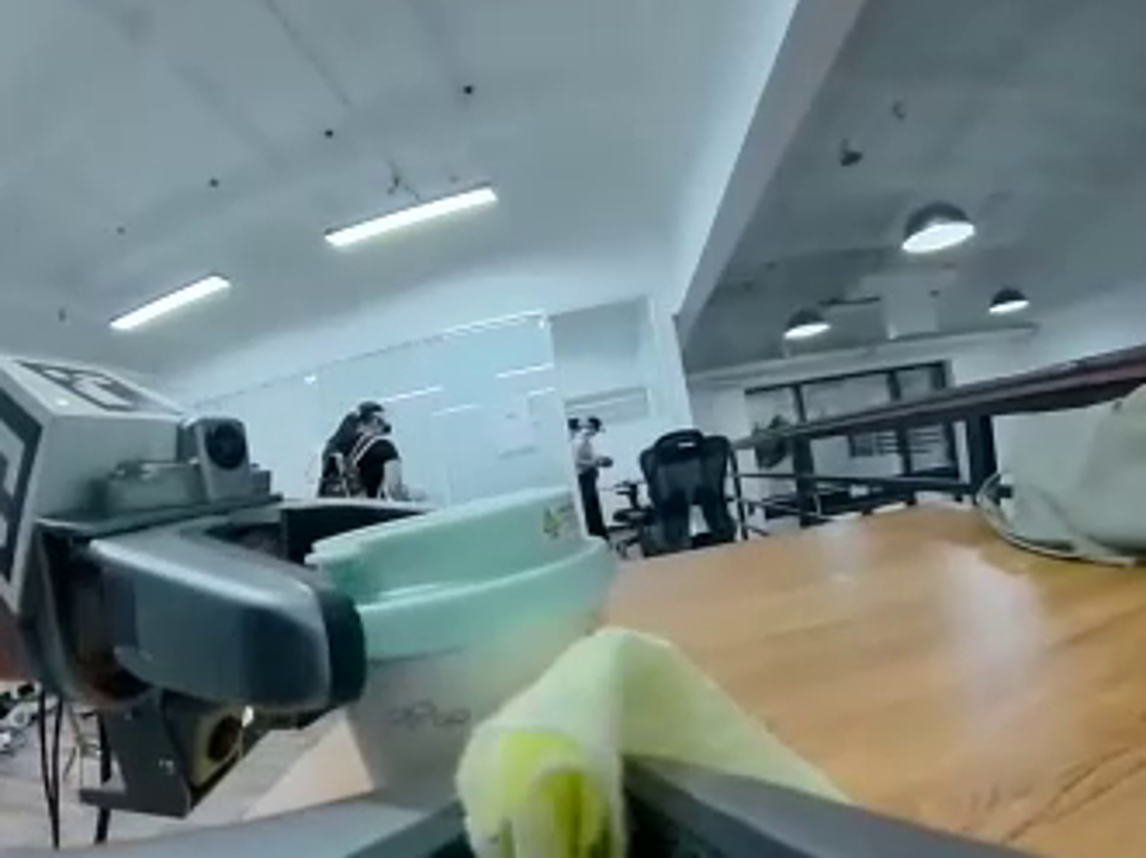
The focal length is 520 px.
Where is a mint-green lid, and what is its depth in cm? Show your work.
Location: (437, 582)
Edges: (448, 510), (482, 638)
Apparent span = √((482 - 448)² + (638 - 510)²) = 132 px
Physical span ≈ 3.1 cm
Distance from the camera = focal length × physical span / apparent span = 520 × 3.1 / 132 = 12.2 cm
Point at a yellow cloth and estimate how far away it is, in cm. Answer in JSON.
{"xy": [538, 773], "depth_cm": 8.2}
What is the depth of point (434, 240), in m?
4.180
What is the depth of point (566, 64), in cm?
284.1
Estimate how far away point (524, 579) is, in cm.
12.2
